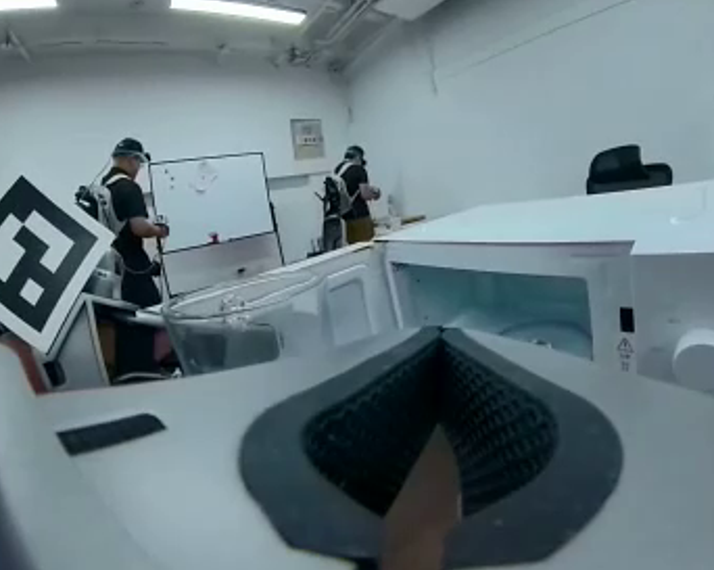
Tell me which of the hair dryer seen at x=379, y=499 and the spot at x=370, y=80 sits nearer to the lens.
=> not in frame
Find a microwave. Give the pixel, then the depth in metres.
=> x=662, y=282, 0.14 m
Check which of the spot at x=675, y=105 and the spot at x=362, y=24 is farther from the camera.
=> the spot at x=362, y=24
